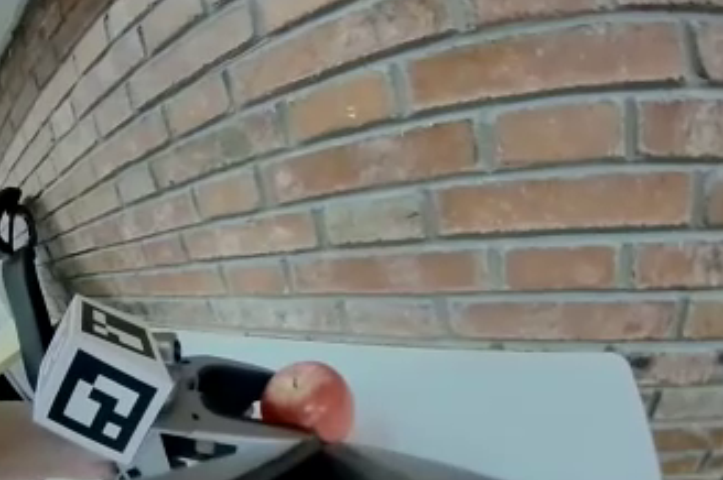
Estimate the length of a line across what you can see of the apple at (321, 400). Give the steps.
True span: about 7.4 cm
Edge pixels: (266, 384), (353, 410)
Span in the image = sqrt((353 - 266)^2 + (410 - 384)^2) = 91 px
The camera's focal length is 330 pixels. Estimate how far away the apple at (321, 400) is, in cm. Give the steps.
Distance from the camera = focal length * true span / span in the image = 330 * 7.4 / 91 = 26.8 cm
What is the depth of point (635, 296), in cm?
24.9
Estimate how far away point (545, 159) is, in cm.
23.9
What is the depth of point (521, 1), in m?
0.190
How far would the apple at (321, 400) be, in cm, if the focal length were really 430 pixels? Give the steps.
Distance from the camera = focal length * true span / span in the image = 430 * 7.4 / 91 = 35.0 cm
